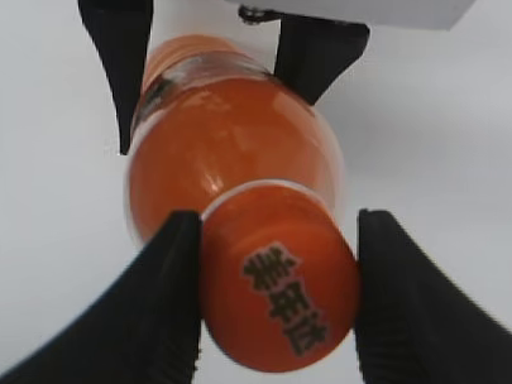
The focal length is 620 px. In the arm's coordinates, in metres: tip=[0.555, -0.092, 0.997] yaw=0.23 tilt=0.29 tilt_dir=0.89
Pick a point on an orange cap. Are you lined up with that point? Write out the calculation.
Orange cap: pixel (278, 294)
Going straight down, the gripper lands at: (281, 262)
Offset right in the picture ≈ -0.003 m
Offset up in the picture ≈ 0.000 m
Picture right, in the arm's axes = (cos(yaw), sin(yaw)) = (cos(0.23), sin(0.23)) = (0.974, 0.228)
Picture up, in the arm's axes = (-sin(yaw), cos(yaw)) = (-0.228, 0.974)
Move = offset right × picture right + offset up × picture up = -0.003 × (0.974, 0.228) + 0.000 × (-0.228, 0.974) = (-0.003, -0.001) m
New position = tip + move = (0.555, -0.092) + (-0.003, -0.001) = (0.552, -0.093) m
Length of the move = √((-0.003)² + (-0.001)²) = 0.003 m
Lined up (within 0.02 m)? 0.003 < 0.02, so yes
